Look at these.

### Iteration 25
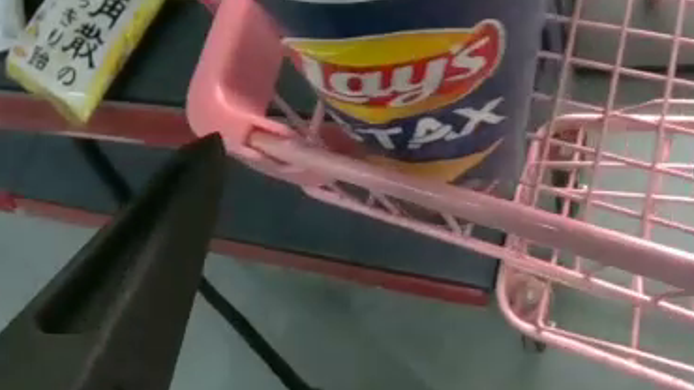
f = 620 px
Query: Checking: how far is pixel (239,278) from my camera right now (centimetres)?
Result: 105.1 cm.
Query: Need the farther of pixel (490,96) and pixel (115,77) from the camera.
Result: Pixel (115,77).
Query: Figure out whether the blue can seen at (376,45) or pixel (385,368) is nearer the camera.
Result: The blue can seen at (376,45).
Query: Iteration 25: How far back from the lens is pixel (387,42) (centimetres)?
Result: 10.8 cm.
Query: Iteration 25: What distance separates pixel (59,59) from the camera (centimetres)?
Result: 53.2 cm.

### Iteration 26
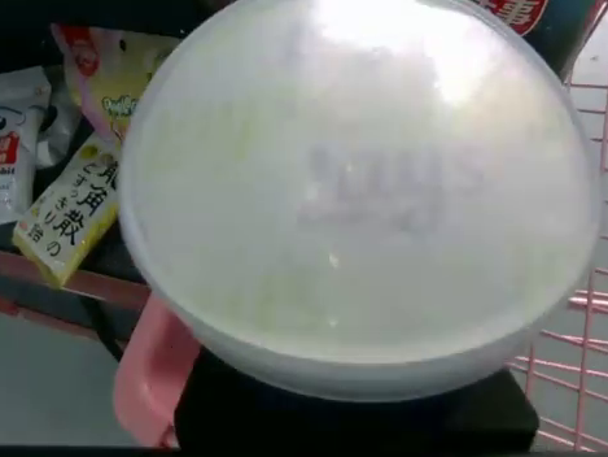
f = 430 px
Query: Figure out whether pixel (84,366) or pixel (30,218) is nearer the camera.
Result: Pixel (30,218).
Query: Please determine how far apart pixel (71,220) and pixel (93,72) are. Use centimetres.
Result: 18.9 cm.

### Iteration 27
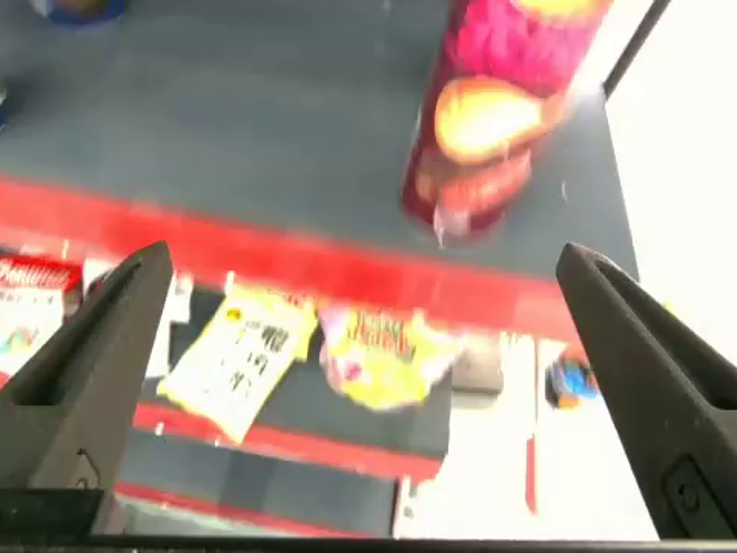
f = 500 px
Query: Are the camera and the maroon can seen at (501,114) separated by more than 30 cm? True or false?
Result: False.
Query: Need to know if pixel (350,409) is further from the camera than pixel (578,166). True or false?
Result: True.
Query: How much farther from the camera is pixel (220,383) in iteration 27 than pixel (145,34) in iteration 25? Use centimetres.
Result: 9.1 cm.
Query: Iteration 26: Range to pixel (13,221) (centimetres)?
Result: 50.4 cm.
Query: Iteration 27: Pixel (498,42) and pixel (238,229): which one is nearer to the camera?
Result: Pixel (498,42).
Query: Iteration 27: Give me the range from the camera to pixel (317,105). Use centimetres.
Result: 35.2 cm.
